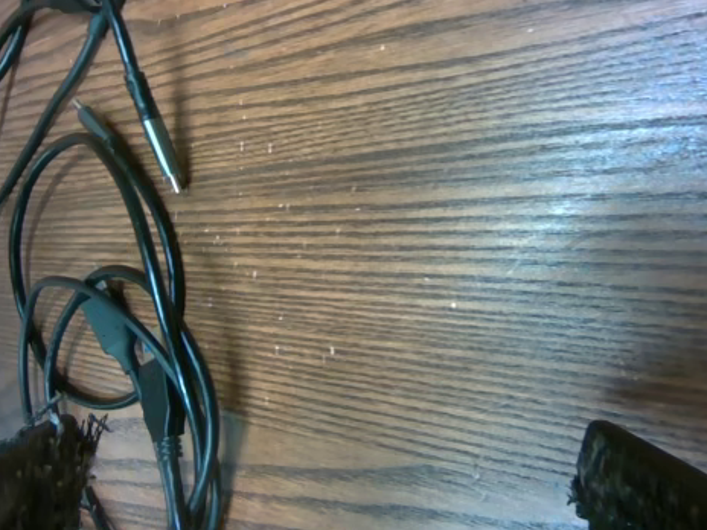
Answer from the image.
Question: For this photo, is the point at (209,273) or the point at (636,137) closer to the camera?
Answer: the point at (636,137)

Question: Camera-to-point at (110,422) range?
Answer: approximately 8.5 inches

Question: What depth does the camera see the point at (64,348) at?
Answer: approximately 9.1 inches

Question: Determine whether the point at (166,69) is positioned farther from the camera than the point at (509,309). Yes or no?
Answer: yes

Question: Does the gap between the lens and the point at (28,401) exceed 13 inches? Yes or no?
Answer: no

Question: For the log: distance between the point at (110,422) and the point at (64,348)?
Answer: approximately 1.8 inches

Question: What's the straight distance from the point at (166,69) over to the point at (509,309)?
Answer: approximately 6.1 inches

